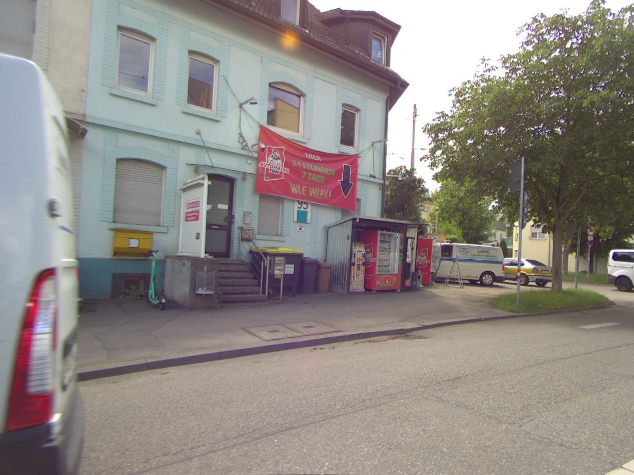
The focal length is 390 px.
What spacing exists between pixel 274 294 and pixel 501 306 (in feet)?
20.7

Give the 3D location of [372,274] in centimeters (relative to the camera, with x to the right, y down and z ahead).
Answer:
(182, 117, 1280)

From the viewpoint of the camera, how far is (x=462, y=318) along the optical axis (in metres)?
9.28

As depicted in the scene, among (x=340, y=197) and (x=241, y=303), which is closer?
(x=241, y=303)

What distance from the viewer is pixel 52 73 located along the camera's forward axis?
1736mm

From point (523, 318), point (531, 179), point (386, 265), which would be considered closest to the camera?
point (523, 318)

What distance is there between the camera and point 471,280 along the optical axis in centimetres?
2063

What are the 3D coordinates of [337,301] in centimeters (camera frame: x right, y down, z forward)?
(53, 164, 1031)

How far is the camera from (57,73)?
69.1 inches

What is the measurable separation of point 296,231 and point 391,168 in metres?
11.8

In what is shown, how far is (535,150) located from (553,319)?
6.00 metres

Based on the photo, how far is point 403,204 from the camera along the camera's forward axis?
22583 millimetres

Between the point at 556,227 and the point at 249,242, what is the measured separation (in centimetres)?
1078

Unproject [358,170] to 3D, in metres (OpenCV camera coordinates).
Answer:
(1.51, -2.31, 14.10)

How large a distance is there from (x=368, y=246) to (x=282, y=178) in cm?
356

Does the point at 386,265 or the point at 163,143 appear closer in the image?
the point at 163,143

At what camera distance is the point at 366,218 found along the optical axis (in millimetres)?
12331

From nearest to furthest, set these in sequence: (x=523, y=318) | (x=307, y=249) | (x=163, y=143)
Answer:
(x=163, y=143), (x=523, y=318), (x=307, y=249)

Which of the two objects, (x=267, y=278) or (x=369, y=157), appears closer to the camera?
(x=267, y=278)

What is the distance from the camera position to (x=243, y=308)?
8543 mm

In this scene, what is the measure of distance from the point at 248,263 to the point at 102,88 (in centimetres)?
972

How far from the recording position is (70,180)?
1680 millimetres

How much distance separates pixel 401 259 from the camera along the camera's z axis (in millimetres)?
13856
